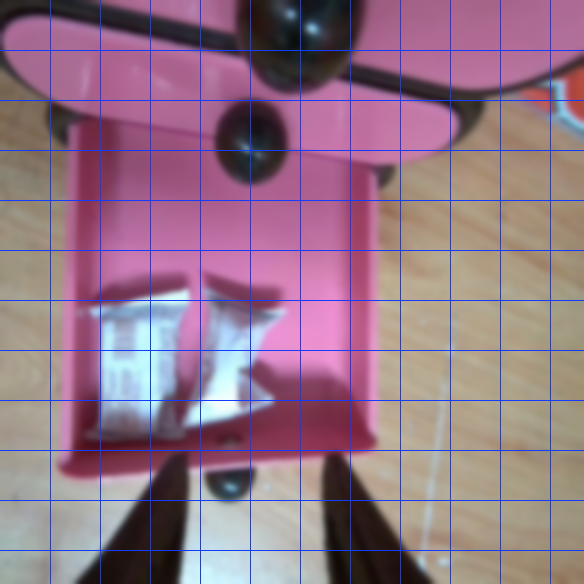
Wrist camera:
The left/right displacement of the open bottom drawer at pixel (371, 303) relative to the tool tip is 7 cm right.
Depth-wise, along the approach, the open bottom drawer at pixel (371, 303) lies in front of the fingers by 11 cm.
